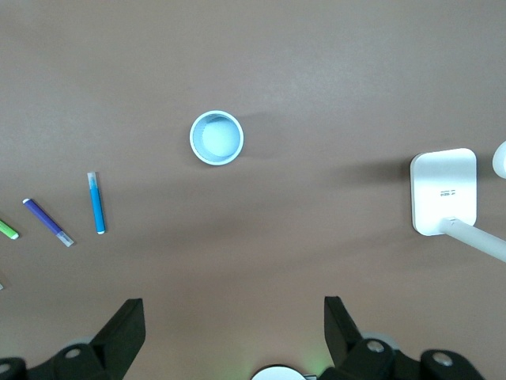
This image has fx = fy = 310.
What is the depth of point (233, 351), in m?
0.707
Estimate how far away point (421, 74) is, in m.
0.567
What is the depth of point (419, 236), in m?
0.633
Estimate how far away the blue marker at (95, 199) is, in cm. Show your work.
True size ≈ 13.1 cm
Edge pixels: (91, 172), (101, 233)
Apparent size = √((101 − 91)² + (233 − 172)²) = 62 px
Distance from the camera = focal length × true size ÷ apparent size = 310 × 13.1 ÷ 62 = 65.5 cm
